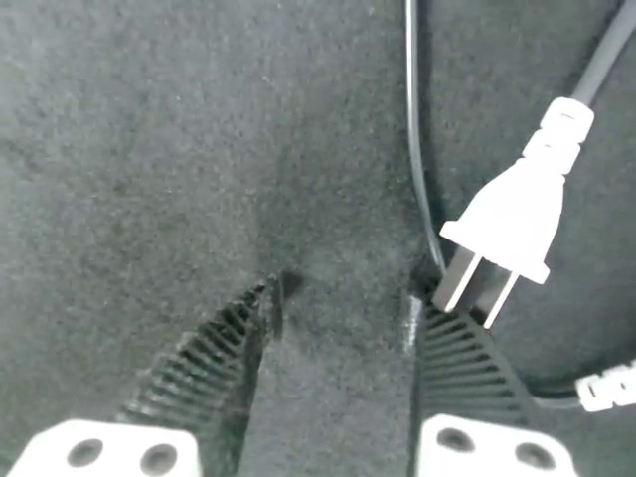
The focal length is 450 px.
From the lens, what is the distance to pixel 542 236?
99mm

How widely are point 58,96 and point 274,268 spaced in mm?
70

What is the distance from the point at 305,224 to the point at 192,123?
1.52 inches

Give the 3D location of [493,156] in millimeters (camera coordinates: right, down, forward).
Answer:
(44, -18, 111)

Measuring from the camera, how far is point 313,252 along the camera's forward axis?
124 millimetres

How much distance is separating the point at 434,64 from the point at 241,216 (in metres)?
0.061

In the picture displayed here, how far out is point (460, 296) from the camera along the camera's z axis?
0.109 m

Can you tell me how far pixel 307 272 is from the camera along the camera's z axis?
0.126 m

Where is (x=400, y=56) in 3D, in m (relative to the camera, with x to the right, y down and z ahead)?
(0.021, -0.041, 0.105)

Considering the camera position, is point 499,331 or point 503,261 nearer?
point 503,261

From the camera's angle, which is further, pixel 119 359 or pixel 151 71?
pixel 119 359

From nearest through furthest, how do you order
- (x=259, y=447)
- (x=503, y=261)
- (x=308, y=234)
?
(x=503, y=261)
(x=308, y=234)
(x=259, y=447)

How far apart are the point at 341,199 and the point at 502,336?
0.061 metres

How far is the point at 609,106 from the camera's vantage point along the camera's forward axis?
105 millimetres

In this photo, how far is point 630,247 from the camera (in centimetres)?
11.6

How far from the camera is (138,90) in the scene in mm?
112

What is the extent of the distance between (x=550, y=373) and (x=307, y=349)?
7.1cm

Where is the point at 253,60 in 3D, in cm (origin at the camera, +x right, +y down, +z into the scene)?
(-1.4, -4.1, 10.8)

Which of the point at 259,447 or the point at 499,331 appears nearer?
the point at 499,331

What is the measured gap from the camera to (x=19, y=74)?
4.42 inches

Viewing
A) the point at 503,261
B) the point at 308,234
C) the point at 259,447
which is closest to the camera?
the point at 503,261

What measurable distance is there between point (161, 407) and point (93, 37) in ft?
0.283

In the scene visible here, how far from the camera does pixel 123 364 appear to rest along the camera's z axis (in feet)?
0.465
